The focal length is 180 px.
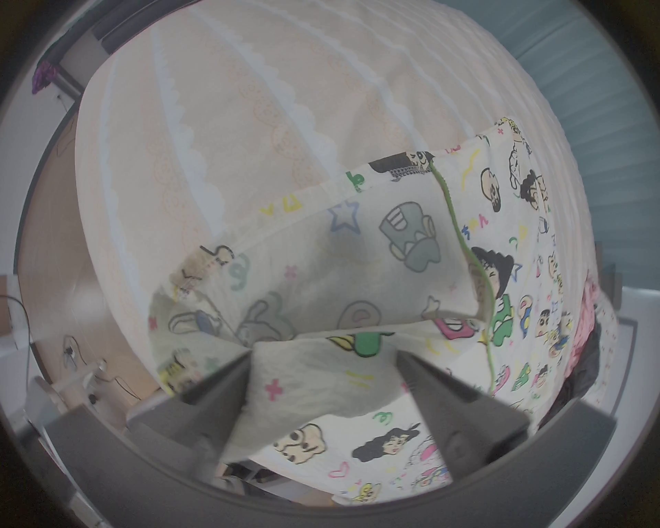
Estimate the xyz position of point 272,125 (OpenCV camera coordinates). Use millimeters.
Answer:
(-37, -89, 94)

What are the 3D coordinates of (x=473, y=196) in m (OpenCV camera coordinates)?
(0.113, -0.053, 0.111)

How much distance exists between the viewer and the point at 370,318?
0.103 metres

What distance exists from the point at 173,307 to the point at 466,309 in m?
0.202

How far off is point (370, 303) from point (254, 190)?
0.094 m

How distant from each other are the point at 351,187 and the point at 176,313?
0.425ft

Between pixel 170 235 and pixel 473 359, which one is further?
pixel 473 359

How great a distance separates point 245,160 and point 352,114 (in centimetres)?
7.9

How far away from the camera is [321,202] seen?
9.9 cm

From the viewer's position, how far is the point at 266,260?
92 mm

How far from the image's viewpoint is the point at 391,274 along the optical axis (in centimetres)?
10.5

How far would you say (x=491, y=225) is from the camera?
115 mm

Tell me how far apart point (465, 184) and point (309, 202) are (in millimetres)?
120

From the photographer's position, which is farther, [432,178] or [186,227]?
[432,178]

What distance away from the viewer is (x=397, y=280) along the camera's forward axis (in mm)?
106

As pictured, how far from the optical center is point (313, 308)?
0.097 m

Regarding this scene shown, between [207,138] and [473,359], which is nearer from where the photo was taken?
[207,138]

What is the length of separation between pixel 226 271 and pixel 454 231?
0.502ft

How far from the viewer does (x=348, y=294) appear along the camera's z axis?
0.331ft

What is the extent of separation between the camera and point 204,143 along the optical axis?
8.6 cm

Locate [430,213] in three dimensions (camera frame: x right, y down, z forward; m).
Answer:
(0.070, -0.035, 0.111)
